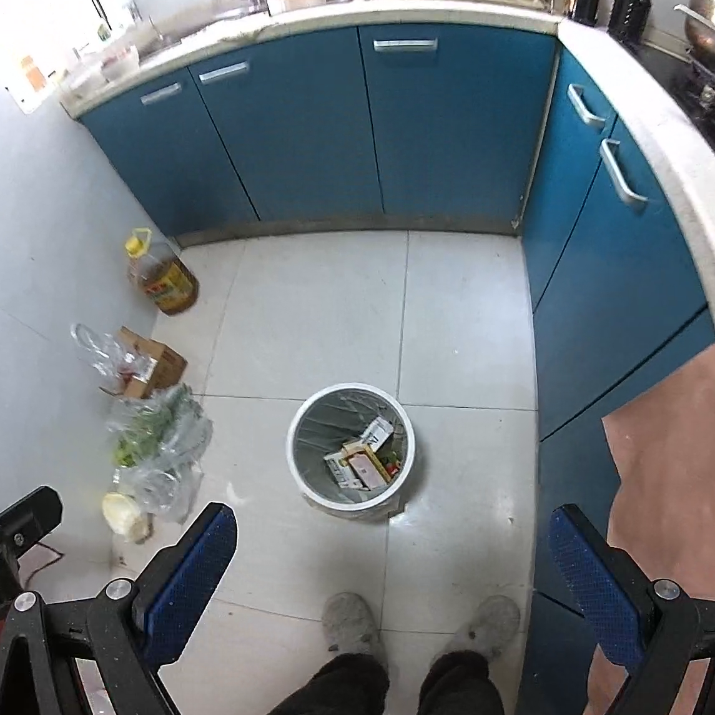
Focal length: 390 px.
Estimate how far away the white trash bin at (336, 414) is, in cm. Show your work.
Actual size: about 25.9 cm
Edges: (334, 515), (366, 384)
Apparent size = sqrt((366 - 334)^2 + (515 - 384)^2) = 135 px
Distance from the camera = focal length * actual size / apparent size = 390 * 25.9 / 135 = 74.8 cm
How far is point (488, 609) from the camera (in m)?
0.80
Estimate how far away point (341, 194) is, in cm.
102.2
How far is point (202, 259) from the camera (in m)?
1.26
